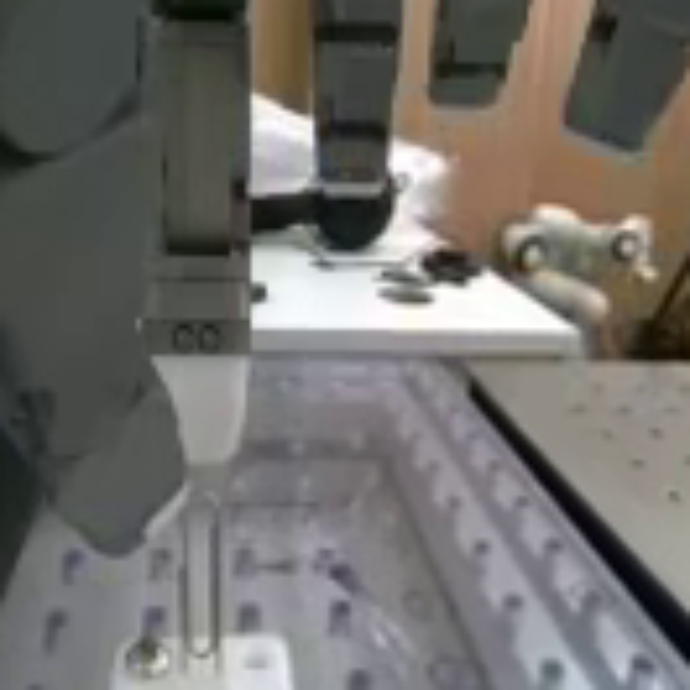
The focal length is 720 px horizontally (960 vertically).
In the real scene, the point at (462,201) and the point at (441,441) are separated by 2.5 metres, point to point.
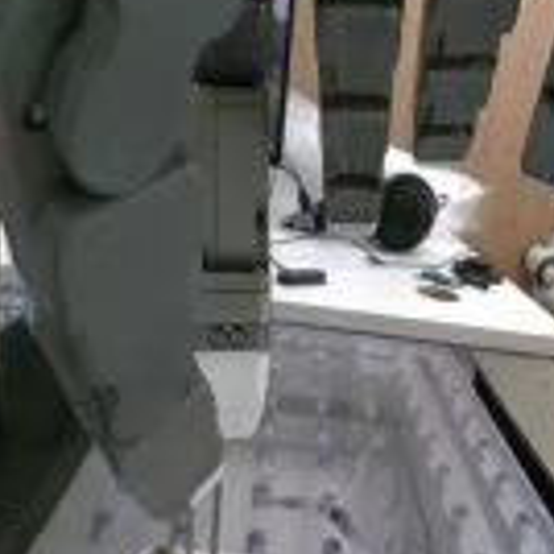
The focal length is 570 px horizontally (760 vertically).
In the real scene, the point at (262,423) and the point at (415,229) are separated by 0.7 metres, point to point.
